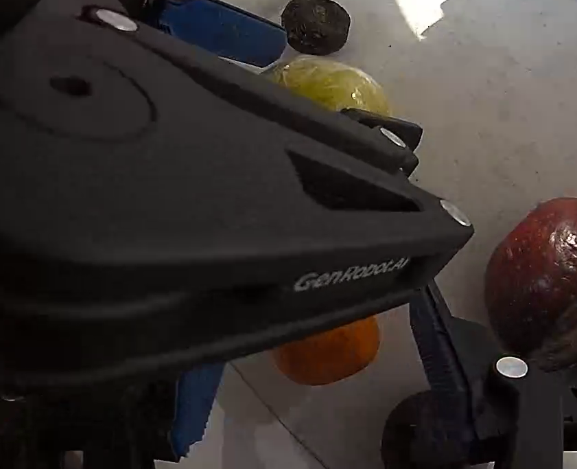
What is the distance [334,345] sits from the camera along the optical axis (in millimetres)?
138

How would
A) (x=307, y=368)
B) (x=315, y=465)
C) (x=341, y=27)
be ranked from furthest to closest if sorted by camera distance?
1. (x=341, y=27)
2. (x=315, y=465)
3. (x=307, y=368)

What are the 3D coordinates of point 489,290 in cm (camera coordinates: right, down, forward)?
(7.5, 2.3, 14.6)

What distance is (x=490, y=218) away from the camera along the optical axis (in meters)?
0.178

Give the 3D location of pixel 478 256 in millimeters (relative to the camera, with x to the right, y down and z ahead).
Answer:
(84, 11, 175)

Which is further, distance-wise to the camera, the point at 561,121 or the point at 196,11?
the point at 561,121

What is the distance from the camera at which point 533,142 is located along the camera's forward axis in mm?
182

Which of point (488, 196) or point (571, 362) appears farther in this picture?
point (488, 196)

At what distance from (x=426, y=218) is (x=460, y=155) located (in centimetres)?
14.1

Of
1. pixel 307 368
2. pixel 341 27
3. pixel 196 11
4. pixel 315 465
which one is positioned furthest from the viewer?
pixel 341 27

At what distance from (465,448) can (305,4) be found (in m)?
0.211

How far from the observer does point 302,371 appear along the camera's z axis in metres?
0.144

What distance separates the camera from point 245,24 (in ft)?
0.450

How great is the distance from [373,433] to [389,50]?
0.192 meters

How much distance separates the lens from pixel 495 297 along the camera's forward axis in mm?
140

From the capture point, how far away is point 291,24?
0.199m

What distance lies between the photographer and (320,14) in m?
0.200

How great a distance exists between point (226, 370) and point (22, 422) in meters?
0.121

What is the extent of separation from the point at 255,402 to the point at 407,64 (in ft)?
0.602

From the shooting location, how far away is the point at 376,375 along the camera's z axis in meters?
0.172

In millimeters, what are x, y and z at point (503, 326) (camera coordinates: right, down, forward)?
(75, 35, 135)

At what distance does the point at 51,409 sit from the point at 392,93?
0.653ft

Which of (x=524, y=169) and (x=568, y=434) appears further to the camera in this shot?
(x=524, y=169)
